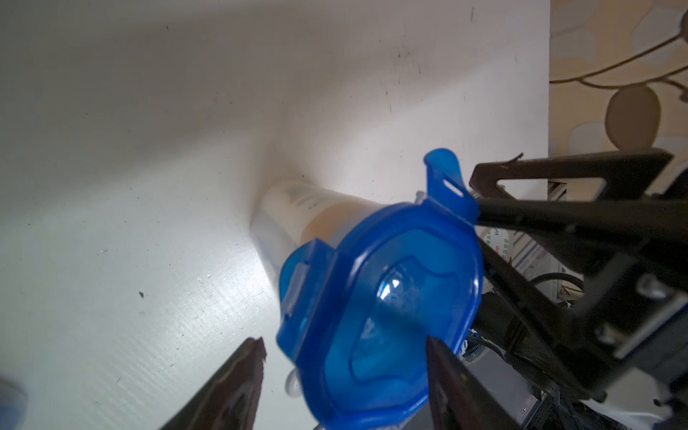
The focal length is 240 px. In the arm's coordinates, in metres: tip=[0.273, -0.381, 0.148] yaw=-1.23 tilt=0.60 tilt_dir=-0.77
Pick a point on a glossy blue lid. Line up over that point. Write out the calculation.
Glossy blue lid: at (379, 297)
Going straight down, the gripper lands at: (343, 349)
Offset right in the picture ≈ 0.009 m
Offset up in the picture ≈ 0.025 m
Picture right, in the arm's axes = (cos(yaw), sin(yaw)) = (cos(-1.23), sin(-1.23)) = (0.334, -0.942)
Picture up, in the arm's axes = (-sin(yaw), cos(yaw)) = (0.942, 0.334)
Move = offset right * picture right + offset up * picture up = 0.009 * (0.334, -0.942) + 0.025 * (0.942, 0.334) = (0.027, 0.000) m
Goal = tip + move = (0.273, -0.381) + (0.027, 0.000) = (0.300, -0.381) m
Length of the move = sqrt(0.027^2 + 0.000^2) = 0.027 m
Lined up already (within 0.02 m)? 0.027 >= 0.02, so no
